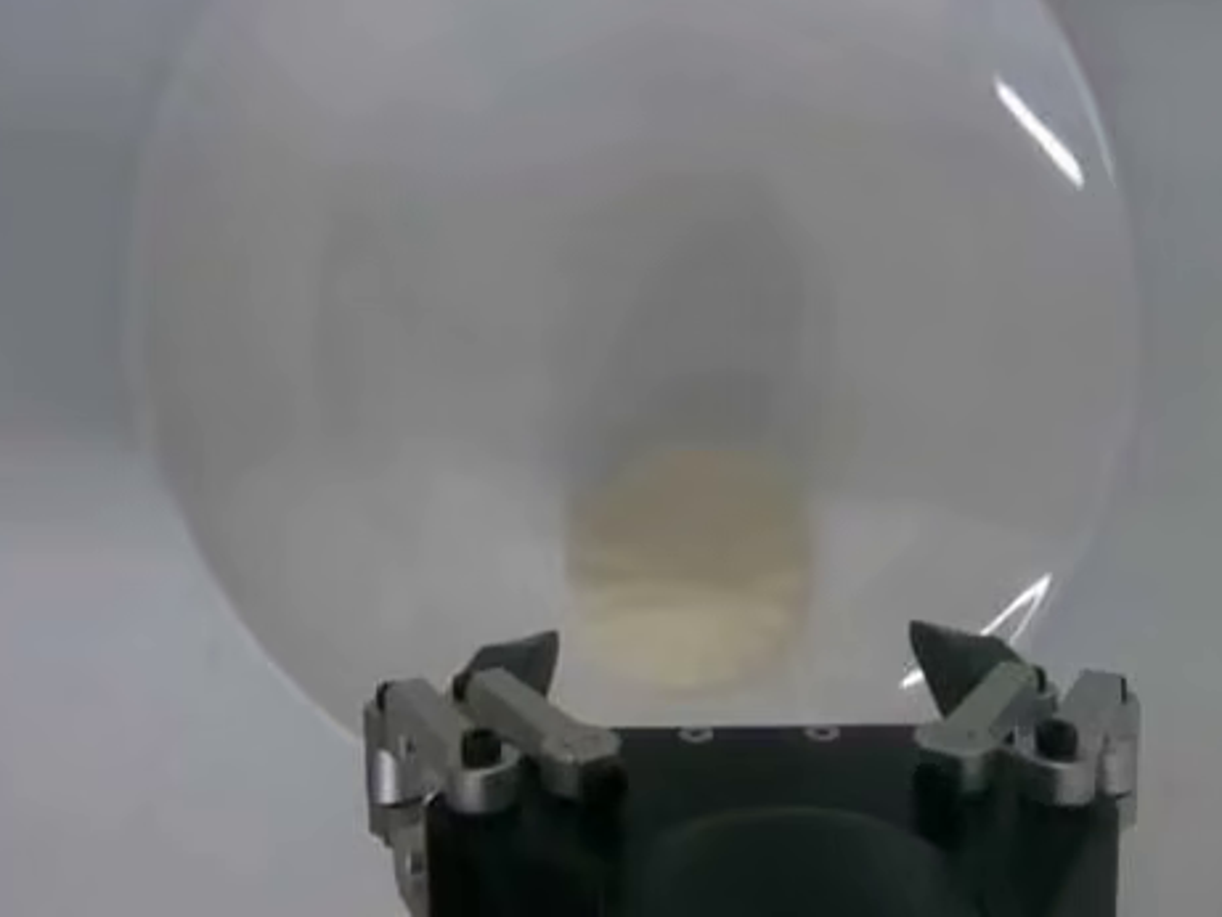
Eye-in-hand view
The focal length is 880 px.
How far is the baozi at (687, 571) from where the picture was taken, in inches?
12 inches.
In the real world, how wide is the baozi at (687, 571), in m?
0.08 metres.
